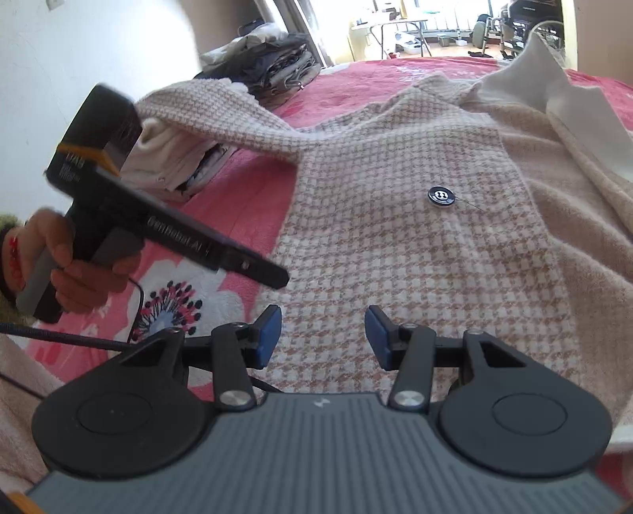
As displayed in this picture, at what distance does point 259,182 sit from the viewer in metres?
0.426

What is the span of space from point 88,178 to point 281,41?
713mm

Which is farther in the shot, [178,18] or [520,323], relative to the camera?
[178,18]

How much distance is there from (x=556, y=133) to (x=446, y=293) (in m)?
0.322

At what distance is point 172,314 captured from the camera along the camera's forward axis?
0.292 m

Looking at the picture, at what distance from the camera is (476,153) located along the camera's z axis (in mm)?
281

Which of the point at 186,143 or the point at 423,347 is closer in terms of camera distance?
the point at 423,347

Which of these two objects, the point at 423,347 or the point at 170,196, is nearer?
the point at 423,347

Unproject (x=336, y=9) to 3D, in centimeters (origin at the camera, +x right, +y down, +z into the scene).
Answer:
(10.1, -186.1, 168.5)

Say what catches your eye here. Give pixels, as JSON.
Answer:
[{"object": "folding table", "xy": [406, 21]}]

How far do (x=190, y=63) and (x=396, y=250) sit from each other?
173.2 centimetres

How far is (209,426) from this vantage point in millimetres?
49

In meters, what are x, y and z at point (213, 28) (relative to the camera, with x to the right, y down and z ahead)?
(-0.679, -1.397, 1.348)

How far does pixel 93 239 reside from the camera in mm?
135

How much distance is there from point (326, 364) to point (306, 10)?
210.0cm

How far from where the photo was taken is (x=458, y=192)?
25.4 centimetres

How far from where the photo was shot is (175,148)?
1.358ft

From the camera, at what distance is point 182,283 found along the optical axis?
1.054 feet
